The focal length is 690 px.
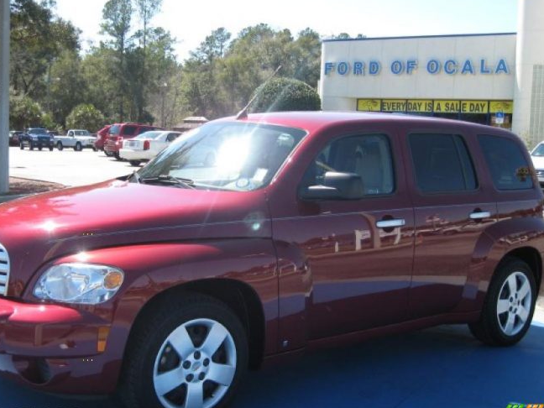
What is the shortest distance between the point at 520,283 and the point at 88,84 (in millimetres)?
70667

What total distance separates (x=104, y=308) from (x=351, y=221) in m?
1.81

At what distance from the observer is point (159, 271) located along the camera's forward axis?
366 centimetres

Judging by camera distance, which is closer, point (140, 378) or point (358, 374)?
point (140, 378)

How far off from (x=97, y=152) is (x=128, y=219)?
128 feet

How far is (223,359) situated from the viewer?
4.01 meters

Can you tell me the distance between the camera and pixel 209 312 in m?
3.88

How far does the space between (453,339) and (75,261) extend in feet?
12.3

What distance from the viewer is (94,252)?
3644mm

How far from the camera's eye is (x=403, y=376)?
505 centimetres

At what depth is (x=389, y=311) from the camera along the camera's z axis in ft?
15.9

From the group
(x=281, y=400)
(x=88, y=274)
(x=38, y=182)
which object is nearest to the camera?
(x=88, y=274)

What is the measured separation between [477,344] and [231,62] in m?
63.9

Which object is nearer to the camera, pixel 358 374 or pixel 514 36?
pixel 358 374

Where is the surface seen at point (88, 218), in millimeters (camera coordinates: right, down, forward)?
(-1036, 83, 3855)

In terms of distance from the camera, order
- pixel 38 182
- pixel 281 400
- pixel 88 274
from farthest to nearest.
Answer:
pixel 38 182, pixel 281 400, pixel 88 274

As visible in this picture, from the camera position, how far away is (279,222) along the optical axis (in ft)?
13.9

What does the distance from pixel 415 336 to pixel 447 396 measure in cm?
145

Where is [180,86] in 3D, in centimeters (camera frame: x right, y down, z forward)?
(-954, -1224, 7084)

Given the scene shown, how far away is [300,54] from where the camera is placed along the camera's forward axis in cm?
6805

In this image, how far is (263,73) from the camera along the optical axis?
67.2 meters

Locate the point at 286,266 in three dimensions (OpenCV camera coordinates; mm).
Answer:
(88, 379, 4176)

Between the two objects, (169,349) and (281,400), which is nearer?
(169,349)
